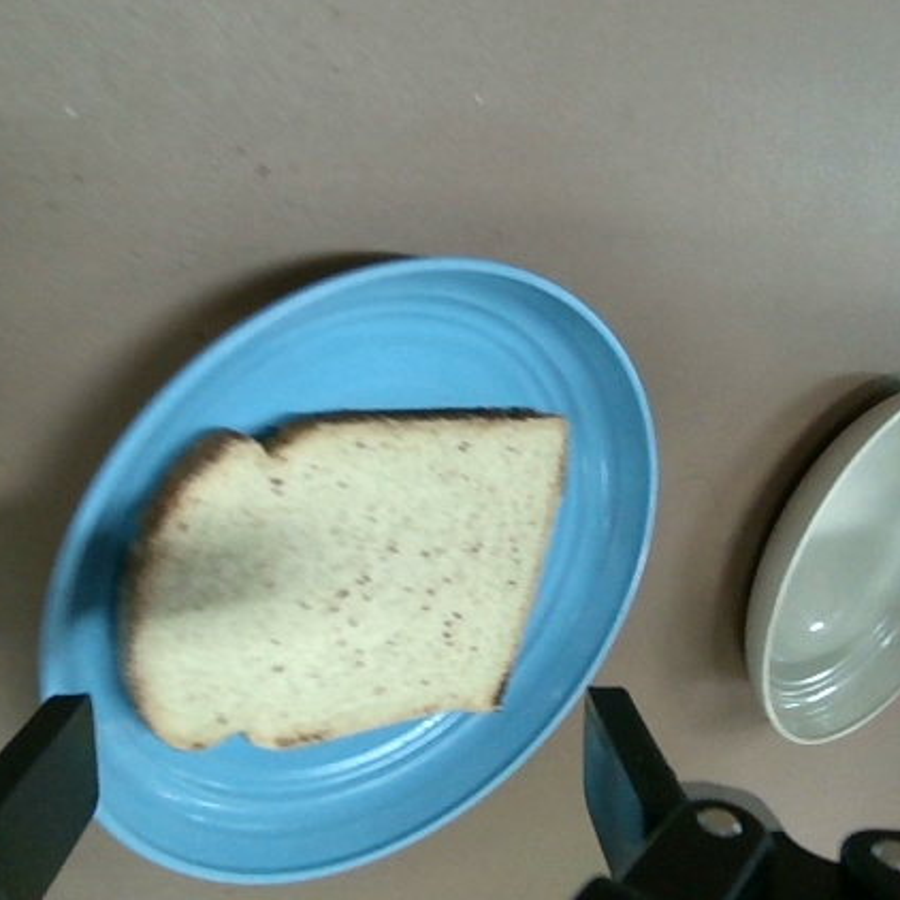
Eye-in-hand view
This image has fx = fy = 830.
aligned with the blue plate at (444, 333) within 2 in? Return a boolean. false
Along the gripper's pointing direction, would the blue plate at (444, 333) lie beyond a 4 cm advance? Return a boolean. true
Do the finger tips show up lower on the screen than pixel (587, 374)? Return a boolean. true
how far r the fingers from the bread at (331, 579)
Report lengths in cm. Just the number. 7.6
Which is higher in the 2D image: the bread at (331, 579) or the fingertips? the bread at (331, 579)
